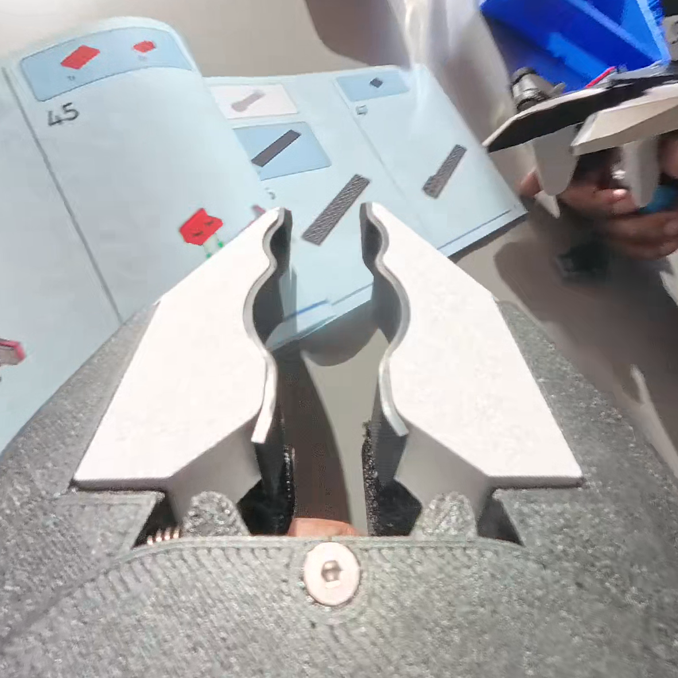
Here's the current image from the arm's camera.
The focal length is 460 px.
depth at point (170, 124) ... 15 cm
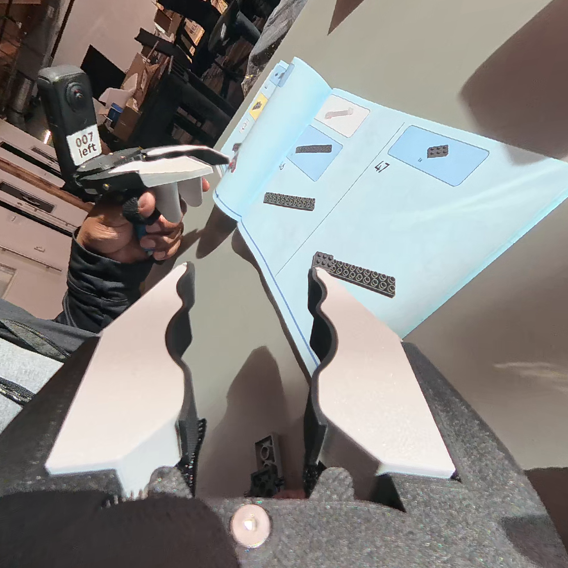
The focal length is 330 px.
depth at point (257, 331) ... 22 cm
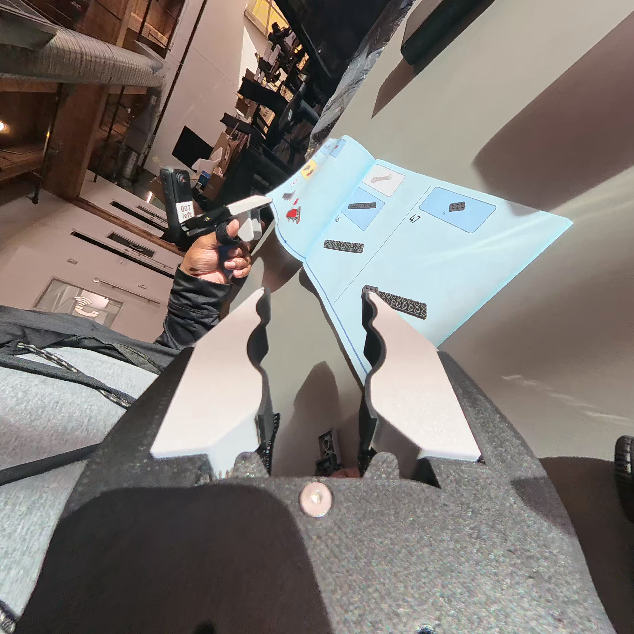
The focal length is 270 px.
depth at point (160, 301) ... 468 cm
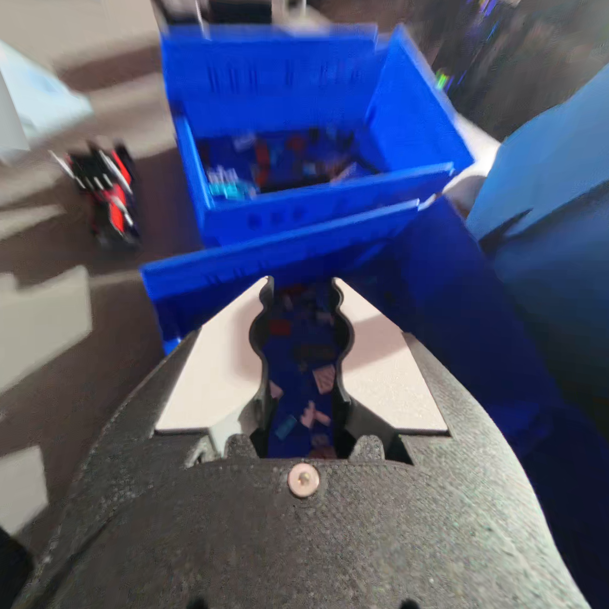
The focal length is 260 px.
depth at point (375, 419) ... 7 cm
